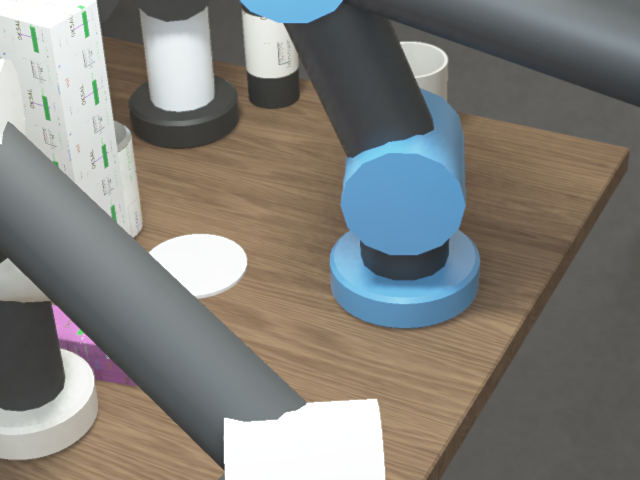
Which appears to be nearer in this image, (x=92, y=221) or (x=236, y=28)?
(x=92, y=221)

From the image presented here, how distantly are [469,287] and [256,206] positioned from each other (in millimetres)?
271

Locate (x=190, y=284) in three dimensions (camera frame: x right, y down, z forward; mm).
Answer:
(-122, 42, 1264)

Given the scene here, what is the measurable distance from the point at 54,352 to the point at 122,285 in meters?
0.283

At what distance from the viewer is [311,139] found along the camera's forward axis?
4.867ft

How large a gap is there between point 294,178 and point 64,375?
1.319 ft

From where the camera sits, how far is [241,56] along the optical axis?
3.151m

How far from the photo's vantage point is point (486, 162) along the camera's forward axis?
143.1 centimetres

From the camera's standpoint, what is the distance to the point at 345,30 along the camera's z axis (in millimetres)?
1071

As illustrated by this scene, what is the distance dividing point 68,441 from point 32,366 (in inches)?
2.87

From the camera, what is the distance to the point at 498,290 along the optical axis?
4.088ft

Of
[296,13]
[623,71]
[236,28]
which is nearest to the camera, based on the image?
[623,71]

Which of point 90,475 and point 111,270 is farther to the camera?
point 90,475

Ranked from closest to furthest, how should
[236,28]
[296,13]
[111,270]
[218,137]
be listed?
[111,270] → [296,13] → [218,137] → [236,28]

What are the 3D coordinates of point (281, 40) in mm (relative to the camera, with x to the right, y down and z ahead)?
(-43, -222, 1496)

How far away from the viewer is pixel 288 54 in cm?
151.1

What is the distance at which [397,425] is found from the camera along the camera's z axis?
1101 mm

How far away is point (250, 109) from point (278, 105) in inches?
1.29

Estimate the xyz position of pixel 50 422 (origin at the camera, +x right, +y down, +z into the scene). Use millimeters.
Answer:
(-214, 145, 1069)

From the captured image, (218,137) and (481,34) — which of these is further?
(218,137)

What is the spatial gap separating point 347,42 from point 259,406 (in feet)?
1.277

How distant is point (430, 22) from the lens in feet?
3.332

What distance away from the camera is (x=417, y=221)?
1.147 meters
